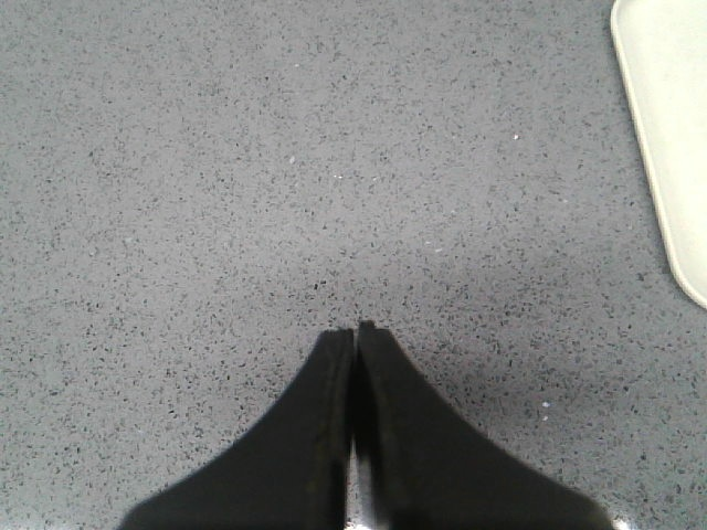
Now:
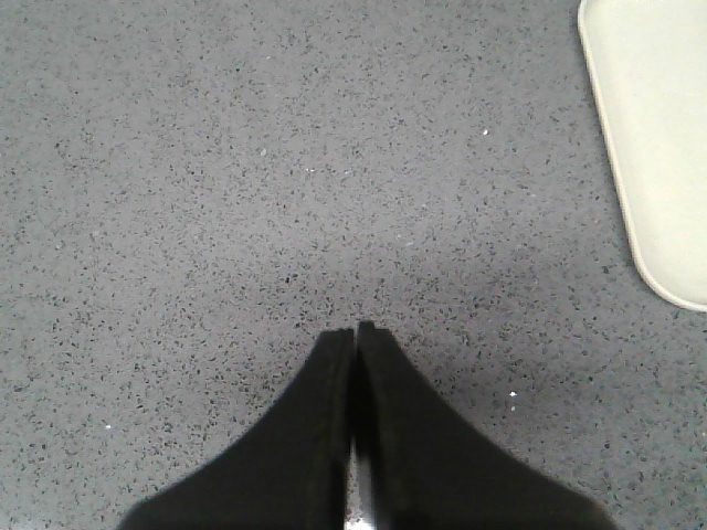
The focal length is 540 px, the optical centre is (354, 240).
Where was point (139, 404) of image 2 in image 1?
[170, 409]
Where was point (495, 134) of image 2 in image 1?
[525, 139]
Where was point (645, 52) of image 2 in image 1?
[680, 54]
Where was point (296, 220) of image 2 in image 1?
[324, 226]
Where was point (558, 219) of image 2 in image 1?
[591, 225]
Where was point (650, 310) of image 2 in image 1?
[687, 319]
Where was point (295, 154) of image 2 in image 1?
[323, 160]
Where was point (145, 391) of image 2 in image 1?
[176, 396]
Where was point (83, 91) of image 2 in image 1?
[116, 100]
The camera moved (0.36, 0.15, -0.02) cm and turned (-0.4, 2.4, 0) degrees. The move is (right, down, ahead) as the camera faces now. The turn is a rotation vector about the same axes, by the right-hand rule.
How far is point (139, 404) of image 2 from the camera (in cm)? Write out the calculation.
Same point in image 1: (170, 409)
Lens distortion: small
With the camera's turn undone = (170, 409) rotated by (0.4, -2.4, 0) degrees = (145, 407)
Disparity in x = 145 − 139 = 6 px, too small to triangulate
Depth by eye ≈ 31.6 cm
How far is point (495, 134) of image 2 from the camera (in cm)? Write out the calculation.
Same point in image 1: (525, 139)
Lens distortion: small
With the camera's turn undone = (525, 139) rotated by (0.4, -2.4, 0) degrees = (501, 136)
Disparity in x = 501 − 495 = 6 px, too small to triangulate
Depth by eye ≈ 34.1 cm
